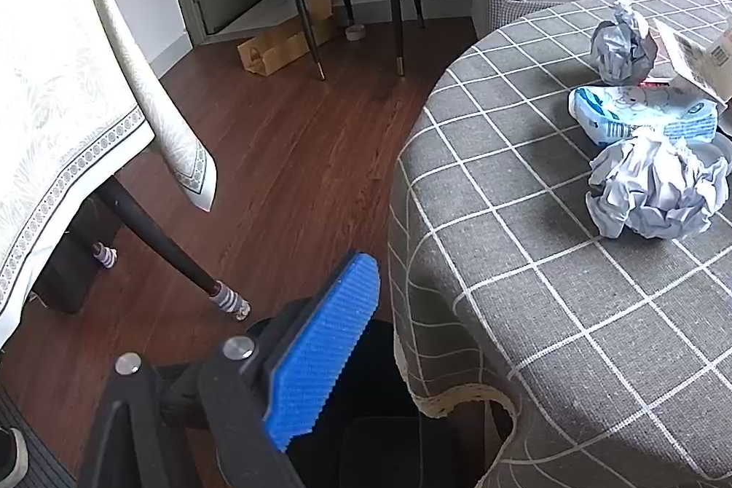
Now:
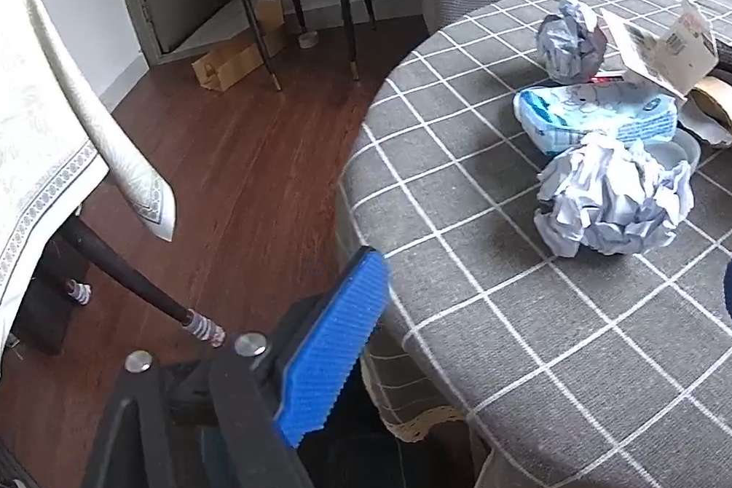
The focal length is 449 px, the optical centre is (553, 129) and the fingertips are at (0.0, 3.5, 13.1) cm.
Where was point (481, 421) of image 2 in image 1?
[523, 377]
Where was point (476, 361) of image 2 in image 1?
[523, 323]
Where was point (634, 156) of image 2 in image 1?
[678, 150]
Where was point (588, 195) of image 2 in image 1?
[635, 181]
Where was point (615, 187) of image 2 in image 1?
[660, 175]
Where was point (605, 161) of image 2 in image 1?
[652, 152]
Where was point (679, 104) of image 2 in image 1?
[720, 110]
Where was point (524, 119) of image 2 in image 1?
[579, 112]
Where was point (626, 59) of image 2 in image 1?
[675, 65]
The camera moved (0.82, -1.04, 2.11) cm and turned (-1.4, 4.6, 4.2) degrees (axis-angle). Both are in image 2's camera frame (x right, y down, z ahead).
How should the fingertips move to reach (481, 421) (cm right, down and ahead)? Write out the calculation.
In image 1: (523, 377)
Lens distortion: too large to triangulate
Depth ≈ 13.1 cm
Right of the camera ≈ -2.5 cm
Down from the camera ≈ 10.2 cm
Offset = (right, down, depth) - fingertips = (-2.5, 10.2, 13.1) - (0.0, 3.5, 13.1) = (-2.5, 6.7, 0.0) cm
Between the fingers? no
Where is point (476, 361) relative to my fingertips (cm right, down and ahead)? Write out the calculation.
In image 1: (523, 323)
Lens distortion: too large to triangulate
Depth ≈ 14.7 cm
Right of the camera ≈ -2.8 cm
Down from the camera ≈ 8.5 cm
Offset = (right, down, depth) - fingertips = (-2.8, 8.5, 14.7) - (0.0, 3.5, 13.1) = (-2.8, 5.0, 1.6) cm
Between the fingers? no
